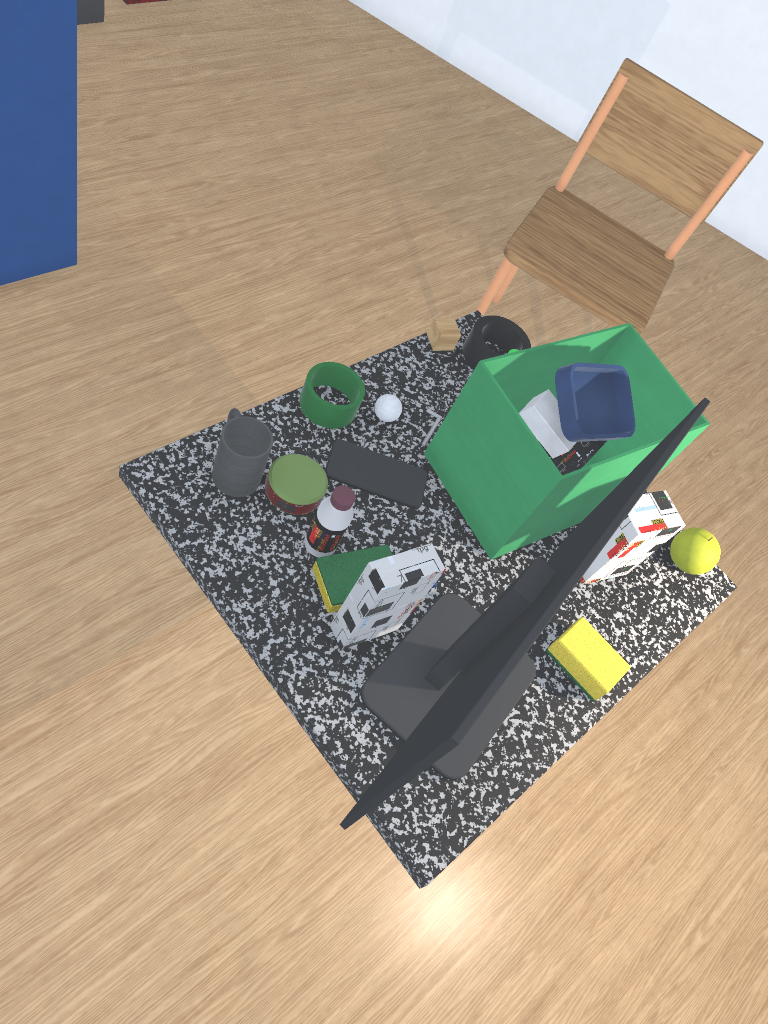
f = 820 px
> I want the one farther from the camera, the ball at pixel (x=388, y=408) or the spot at (x=658, y=824).
The spot at (x=658, y=824), I'd say.
> Tell me the distance from the viewpoint to the can at pixel (x=296, y=484). Roughly is fine.
Close to 1.13 m.
> Report the point-to-point distance between the ball at pixel (x=388, y=408) and the can at pixel (x=296, y=484). Roughly is fine.
Close to 0.21 m.
> How much distance separates the camera from the tray at pixel (x=594, y=402)? Roughly is fine.
1.20 m.
> Camera-to-spot at (x=494, y=468) range? Roughly is fine.
About 1.14 m from the camera.
> the depth at the spot at (x=328, y=558)? Roughly is fine.
Its depth is about 1.09 m.
